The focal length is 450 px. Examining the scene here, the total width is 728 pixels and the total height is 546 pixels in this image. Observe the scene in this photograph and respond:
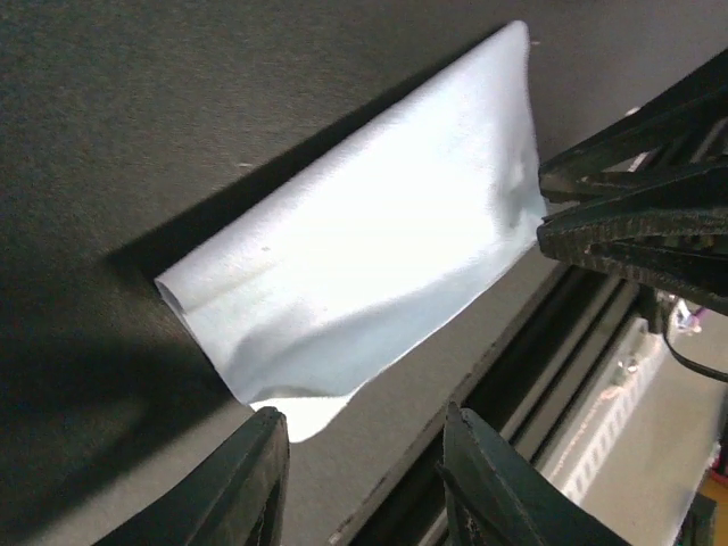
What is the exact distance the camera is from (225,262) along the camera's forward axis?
9.9 cm

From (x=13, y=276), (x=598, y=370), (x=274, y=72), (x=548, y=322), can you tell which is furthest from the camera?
(x=598, y=370)

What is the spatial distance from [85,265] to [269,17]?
6.3 cm

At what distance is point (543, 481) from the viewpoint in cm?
6.1

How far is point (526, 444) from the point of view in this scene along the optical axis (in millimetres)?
212

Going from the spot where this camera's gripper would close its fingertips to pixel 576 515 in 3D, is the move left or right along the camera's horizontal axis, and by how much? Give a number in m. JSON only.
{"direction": "right", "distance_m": 0.025}

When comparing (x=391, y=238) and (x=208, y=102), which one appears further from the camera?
(x=391, y=238)

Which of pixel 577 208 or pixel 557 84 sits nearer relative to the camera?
pixel 577 208

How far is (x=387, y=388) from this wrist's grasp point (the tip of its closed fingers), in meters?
0.048

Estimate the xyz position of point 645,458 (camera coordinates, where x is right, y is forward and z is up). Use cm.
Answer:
(23.2, 36.5, -15.1)

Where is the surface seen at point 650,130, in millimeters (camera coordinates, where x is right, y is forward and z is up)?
(86, 133, 44)

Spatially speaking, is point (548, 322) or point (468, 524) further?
point (548, 322)

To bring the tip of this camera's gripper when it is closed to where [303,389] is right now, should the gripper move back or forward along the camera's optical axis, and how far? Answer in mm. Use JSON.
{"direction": "forward", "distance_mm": 21}

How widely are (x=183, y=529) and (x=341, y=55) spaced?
0.333 ft

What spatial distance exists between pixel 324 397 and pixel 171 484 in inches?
1.65

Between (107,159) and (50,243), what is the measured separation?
0.018 metres

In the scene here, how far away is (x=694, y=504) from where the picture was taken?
2.007ft

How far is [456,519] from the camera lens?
83 millimetres

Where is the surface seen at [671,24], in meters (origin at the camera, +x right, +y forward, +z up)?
(0.159, 0.229, 0.131)

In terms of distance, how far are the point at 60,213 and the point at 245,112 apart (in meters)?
0.041

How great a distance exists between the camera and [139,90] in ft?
0.267

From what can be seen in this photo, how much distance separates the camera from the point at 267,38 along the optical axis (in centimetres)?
9.5

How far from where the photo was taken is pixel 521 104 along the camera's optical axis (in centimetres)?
15.7

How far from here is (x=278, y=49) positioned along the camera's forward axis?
0.097 meters

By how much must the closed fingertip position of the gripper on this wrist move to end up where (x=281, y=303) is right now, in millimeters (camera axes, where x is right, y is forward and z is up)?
(-21, 15, 27)

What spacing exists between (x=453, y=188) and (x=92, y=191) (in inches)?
3.94

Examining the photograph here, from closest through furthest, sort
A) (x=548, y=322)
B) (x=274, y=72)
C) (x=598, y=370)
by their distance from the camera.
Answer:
1. (x=274, y=72)
2. (x=548, y=322)
3. (x=598, y=370)
